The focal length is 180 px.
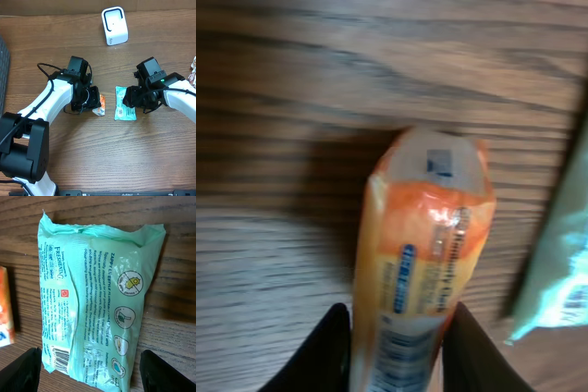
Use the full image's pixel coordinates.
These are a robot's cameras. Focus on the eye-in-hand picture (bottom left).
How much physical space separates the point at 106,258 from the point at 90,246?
1.1cm

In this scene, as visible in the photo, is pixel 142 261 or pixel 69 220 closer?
pixel 142 261

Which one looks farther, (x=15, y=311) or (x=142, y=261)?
(x=15, y=311)

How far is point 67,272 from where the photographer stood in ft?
0.351

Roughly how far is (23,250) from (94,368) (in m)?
0.110

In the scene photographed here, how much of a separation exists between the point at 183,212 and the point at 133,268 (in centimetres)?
4.3

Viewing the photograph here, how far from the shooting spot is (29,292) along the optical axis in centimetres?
15.7

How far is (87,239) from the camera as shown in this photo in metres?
0.095

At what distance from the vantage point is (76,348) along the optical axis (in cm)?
12.6

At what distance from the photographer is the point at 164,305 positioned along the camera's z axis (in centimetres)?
11.3

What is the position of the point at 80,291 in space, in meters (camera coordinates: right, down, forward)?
(-0.011, -0.002, 0.108)

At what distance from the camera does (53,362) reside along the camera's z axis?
0.143m

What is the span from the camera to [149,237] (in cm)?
8.6

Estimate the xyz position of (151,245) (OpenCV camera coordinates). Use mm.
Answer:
(26, -24, 87)

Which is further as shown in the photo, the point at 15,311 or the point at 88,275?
the point at 15,311

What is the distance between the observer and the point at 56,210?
4.90 inches

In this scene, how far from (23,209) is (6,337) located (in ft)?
0.375
